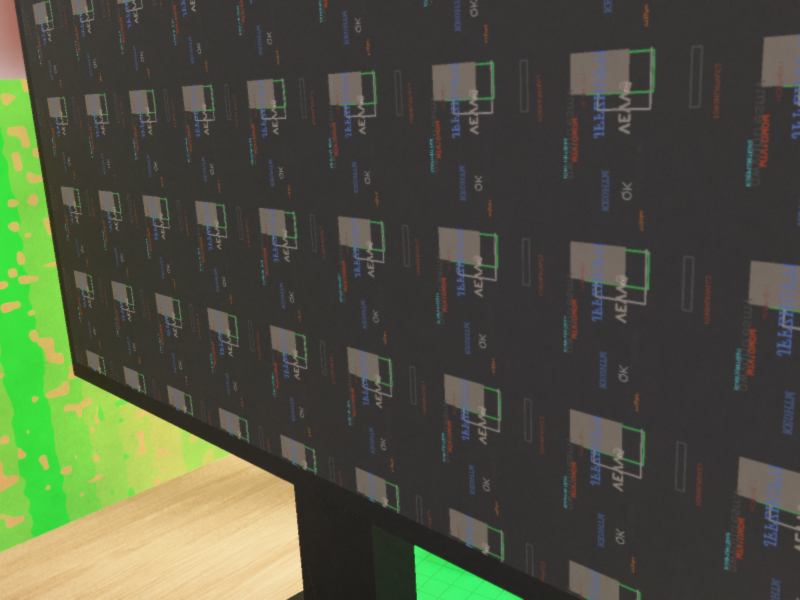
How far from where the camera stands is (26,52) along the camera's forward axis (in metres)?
0.48

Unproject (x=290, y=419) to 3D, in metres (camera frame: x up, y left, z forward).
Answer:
(-0.053, 0.049, 0.356)

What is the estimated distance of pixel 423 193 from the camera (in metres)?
0.27

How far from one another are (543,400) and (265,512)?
429 mm

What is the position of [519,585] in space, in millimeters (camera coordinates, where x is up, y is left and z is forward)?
(-98, -41, 276)

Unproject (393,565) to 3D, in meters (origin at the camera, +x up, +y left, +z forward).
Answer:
(-0.119, 0.003, 0.360)

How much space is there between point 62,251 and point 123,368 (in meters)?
0.09

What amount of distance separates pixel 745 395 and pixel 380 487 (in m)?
0.16

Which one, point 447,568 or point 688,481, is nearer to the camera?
point 688,481

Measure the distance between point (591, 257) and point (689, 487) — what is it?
0.225ft

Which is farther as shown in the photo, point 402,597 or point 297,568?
point 297,568

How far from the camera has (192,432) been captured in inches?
16.87

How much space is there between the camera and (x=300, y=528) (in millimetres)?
389

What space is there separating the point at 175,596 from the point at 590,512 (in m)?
0.37

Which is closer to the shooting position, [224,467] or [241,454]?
[241,454]

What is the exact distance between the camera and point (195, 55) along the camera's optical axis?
1.147ft

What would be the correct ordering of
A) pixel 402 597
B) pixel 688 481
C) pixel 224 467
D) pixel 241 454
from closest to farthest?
pixel 688 481, pixel 402 597, pixel 241 454, pixel 224 467

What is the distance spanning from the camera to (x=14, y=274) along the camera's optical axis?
2.062 ft

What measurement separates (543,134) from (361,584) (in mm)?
227

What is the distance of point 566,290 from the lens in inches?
9.27

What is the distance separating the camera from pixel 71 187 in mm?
473

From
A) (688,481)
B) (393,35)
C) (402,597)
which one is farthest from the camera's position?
(402,597)

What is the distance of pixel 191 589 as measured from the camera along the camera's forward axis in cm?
53.4
